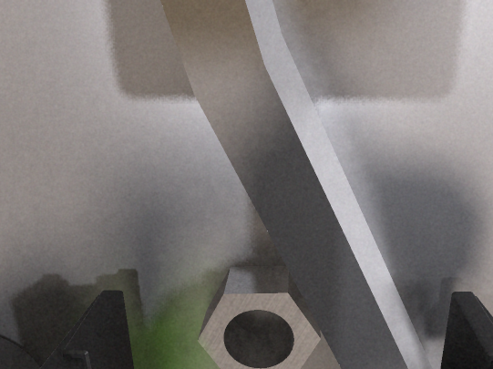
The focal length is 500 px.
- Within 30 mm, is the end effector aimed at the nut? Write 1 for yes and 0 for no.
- 1
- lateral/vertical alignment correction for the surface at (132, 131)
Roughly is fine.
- Left by 35 mm; up by 47 mm.
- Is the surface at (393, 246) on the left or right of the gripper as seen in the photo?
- Right.
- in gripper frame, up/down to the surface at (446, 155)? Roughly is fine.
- Up by 43 mm.
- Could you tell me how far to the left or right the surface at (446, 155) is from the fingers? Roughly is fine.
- Right by 36 mm.
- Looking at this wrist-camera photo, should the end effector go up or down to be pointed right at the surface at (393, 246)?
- Up.
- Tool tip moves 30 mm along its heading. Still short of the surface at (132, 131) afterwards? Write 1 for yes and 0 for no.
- 0
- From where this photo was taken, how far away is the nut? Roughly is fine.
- Approx. 130 mm.
